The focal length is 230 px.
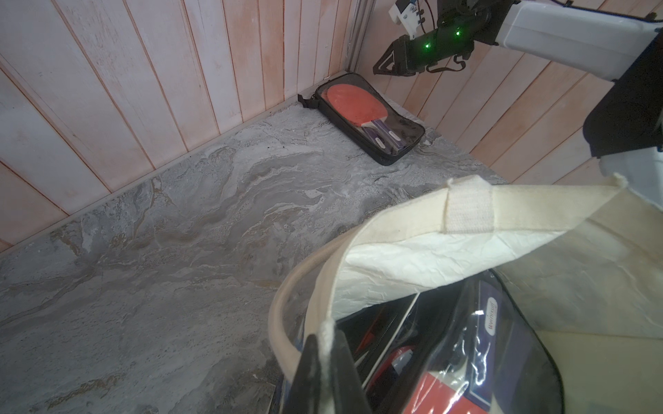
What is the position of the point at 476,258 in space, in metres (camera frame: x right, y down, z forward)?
(0.105, 0.031, 0.161)

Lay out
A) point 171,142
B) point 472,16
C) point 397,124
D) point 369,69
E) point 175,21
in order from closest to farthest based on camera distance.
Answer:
point 175,21 → point 472,16 → point 171,142 → point 397,124 → point 369,69

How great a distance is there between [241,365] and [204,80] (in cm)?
43.6

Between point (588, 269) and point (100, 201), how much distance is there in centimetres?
60.9

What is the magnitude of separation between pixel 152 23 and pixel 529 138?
78.2cm

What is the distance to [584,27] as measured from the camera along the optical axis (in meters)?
0.294

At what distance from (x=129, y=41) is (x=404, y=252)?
42.5cm

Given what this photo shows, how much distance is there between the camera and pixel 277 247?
1.269ft

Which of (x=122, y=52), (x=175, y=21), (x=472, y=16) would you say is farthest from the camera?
(x=472, y=16)

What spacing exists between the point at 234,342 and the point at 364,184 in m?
0.348

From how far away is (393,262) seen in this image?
153 millimetres

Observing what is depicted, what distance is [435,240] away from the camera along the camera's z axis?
0.502 ft

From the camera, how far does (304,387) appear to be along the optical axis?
65 millimetres

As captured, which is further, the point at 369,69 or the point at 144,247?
the point at 369,69

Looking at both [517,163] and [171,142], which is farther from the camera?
[517,163]

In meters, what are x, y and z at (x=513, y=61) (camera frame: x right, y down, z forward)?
(0.412, -0.309, 0.507)

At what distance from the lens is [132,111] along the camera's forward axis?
35.9cm

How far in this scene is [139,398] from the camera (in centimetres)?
26.9

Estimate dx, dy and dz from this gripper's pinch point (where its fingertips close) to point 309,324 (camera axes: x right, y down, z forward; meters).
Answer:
(-0.007, -0.006, 0.003)

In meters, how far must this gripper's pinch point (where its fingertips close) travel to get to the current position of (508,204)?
0.147

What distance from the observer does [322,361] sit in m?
0.075

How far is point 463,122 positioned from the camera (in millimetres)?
636

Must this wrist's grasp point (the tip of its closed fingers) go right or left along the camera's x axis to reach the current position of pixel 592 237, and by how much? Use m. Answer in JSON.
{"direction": "right", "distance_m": 0.196}

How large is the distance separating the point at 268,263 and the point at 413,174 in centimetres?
37.3

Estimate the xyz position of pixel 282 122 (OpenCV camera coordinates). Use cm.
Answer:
(-10.0, -19.2, 53.5)

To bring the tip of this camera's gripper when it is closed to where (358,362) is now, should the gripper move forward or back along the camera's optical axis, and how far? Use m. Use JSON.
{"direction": "forward", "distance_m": 0.070}

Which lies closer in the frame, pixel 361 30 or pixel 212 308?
pixel 212 308
